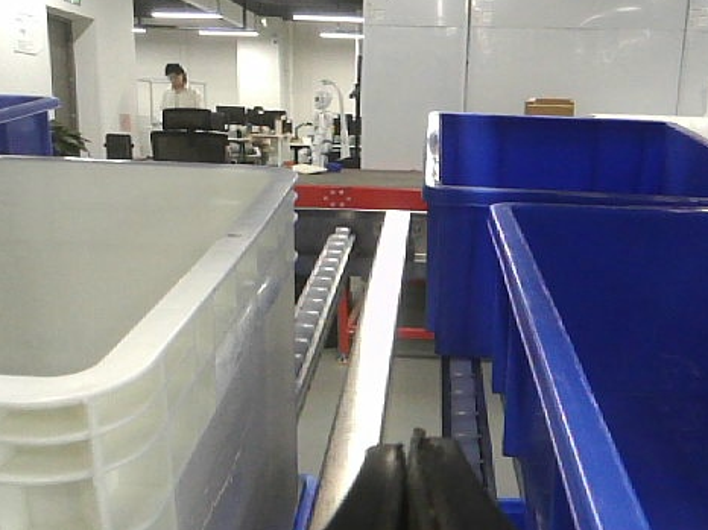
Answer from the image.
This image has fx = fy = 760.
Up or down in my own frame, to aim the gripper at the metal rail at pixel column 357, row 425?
In the end effector's frame, pointing straight at the metal rail at pixel column 357, row 425 requires the gripper to move down.
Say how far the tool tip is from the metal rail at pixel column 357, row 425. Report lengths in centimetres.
About 43 centimetres from the metal rail at pixel column 357, row 425.
